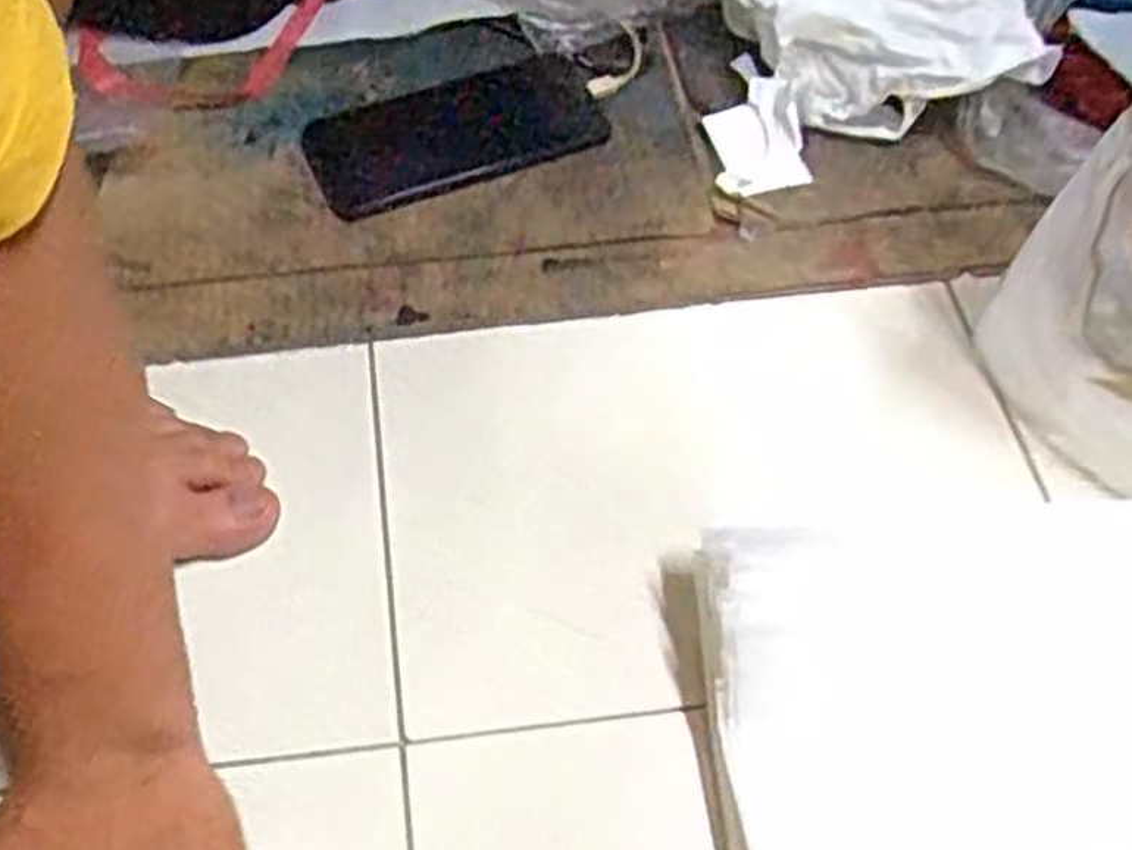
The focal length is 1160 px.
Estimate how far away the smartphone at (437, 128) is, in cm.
67.0
